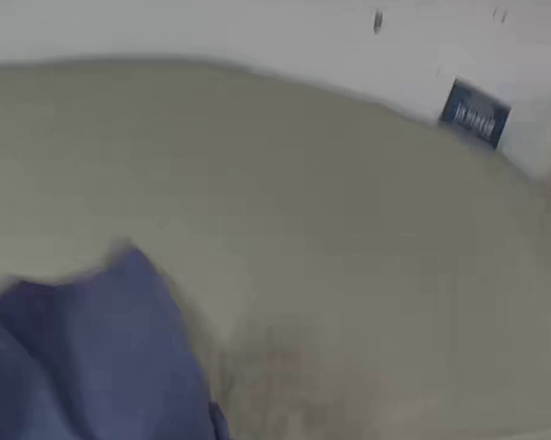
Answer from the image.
Q1. What is the distance between the camera and pixel (431, 168) in centimetres?
A1. 65.9 centimetres.

Q2. what is distance of pixel (523, 377) to the camera
(Unit: centimetres)
A2. 26.5 centimetres.

Q3. What's the z-distance of pixel (449, 287) from the camera in centimetres?
A3. 34.3 centimetres.

Q4. What's the distance from my viewpoint to pixel (239, 192) in centimetres?
A4. 39.0 centimetres.

Q5. Using depth, how far is pixel (461, 430) from pixel (160, 26) in centimetres?
A5. 101.3 centimetres.

Q6. dist pixel (523, 377) to pixel (431, 168) in centimetres?
A6. 47.1 centimetres.

Q7. How far is pixel (503, 429) to pixel (449, 287) in centimetres?
A7. 16.1 centimetres.

Q8. Which has the larger distance to the camera, pixel (461, 430) or pixel (160, 26)?
A8. Pixel (160, 26).

